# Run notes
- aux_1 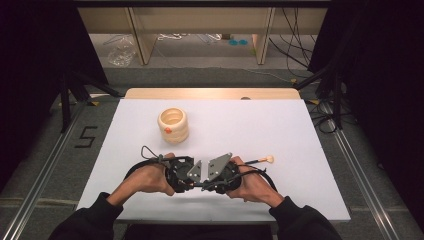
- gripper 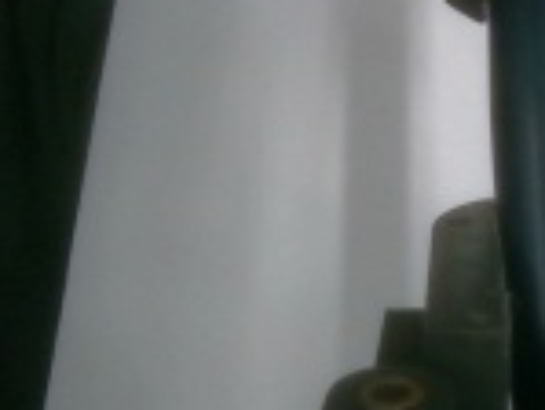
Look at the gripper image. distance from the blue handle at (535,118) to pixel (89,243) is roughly 11 cm
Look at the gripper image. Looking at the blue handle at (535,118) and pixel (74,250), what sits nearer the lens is the blue handle at (535,118).
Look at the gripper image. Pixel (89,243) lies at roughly 17 cm from the camera.
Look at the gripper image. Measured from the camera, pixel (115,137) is 18 cm away.
